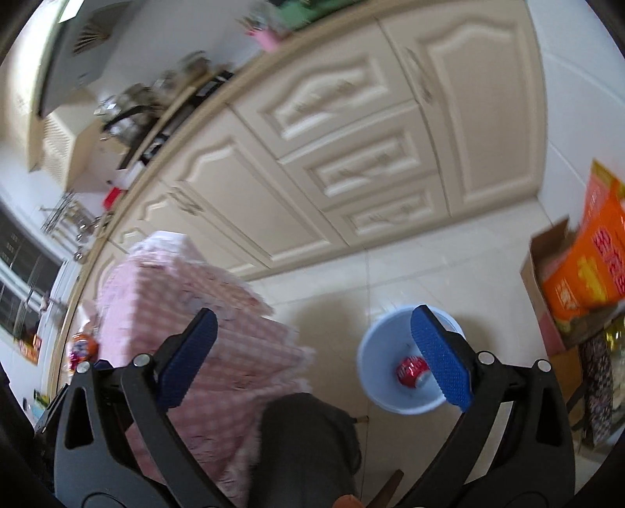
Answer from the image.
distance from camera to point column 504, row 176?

Approx. 22.9 in

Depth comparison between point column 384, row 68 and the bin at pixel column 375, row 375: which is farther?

The bin at pixel column 375, row 375

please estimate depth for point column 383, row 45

Approx. 14.4 in

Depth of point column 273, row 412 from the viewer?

Approx. 10.8 in

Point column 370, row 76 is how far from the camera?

Approx. 17.0 in

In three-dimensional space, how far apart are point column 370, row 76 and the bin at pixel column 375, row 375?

Approx. 27.7 in

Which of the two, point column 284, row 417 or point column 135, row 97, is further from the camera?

Point column 135, row 97

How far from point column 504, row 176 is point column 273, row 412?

Approx. 34.3 in

